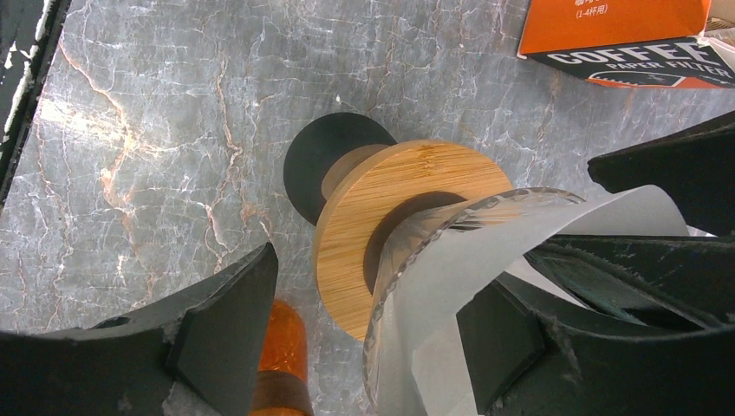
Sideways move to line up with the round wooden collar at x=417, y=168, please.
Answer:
0.022 m right
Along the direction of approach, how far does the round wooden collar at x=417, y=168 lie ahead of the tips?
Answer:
0.025 m
